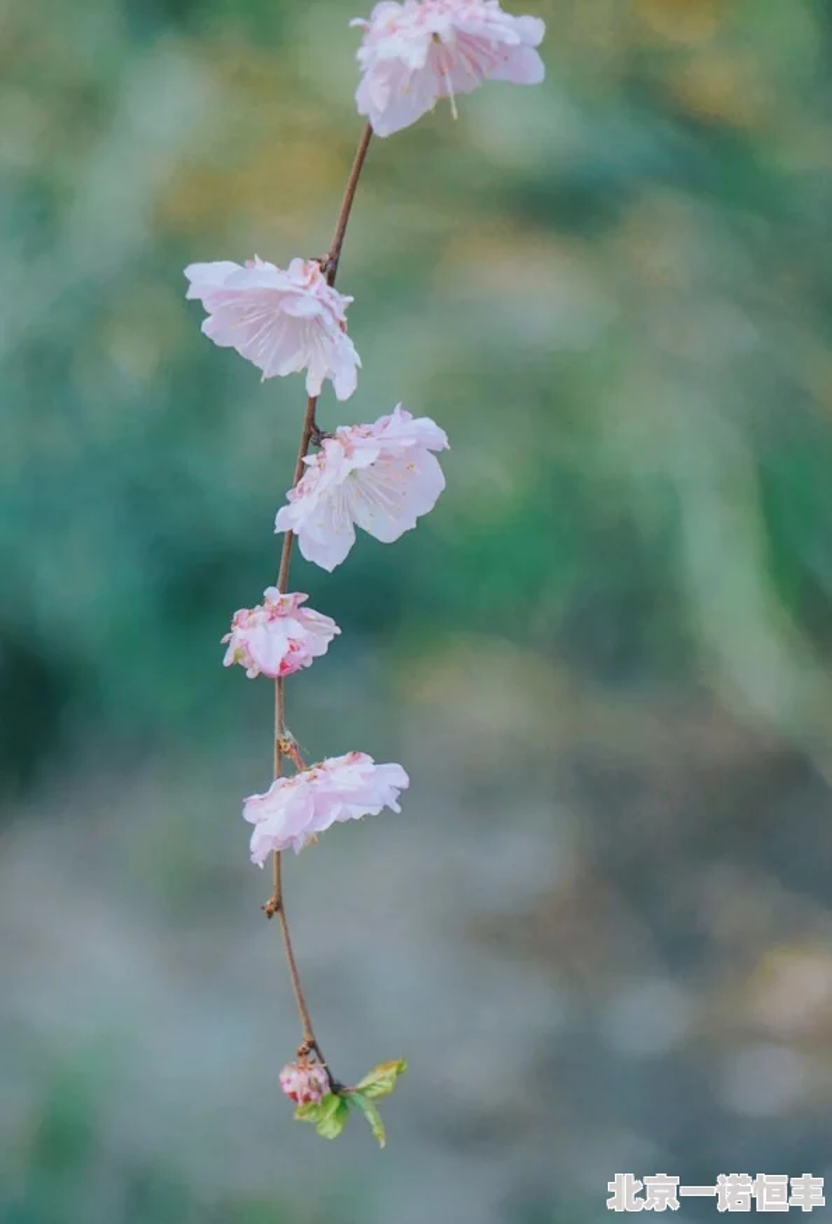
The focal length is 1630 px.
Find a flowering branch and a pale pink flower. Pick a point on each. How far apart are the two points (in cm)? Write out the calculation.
Flowering branch: pixel (285, 586), depth ≈ 28.2 cm
Pale pink flower: pixel (279, 320), depth ≈ 26.3 cm
Difference in the image plane ≈ 4.3 cm
Depth difference = 28.2 − 26.3 = 1.9 cm
Straight-line distance = √(difference in the image plane² + depth difference²) = √(4.3² + 1.9²) = 4.7 cm
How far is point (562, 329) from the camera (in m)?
0.417
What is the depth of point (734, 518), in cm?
41.6
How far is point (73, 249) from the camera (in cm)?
40.8
